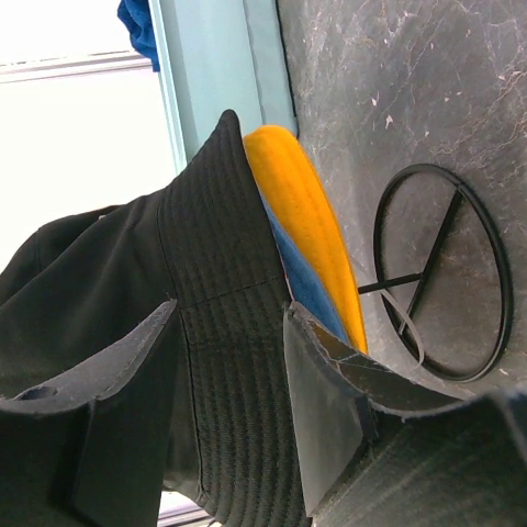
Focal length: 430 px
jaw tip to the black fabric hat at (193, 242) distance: 4.9 cm
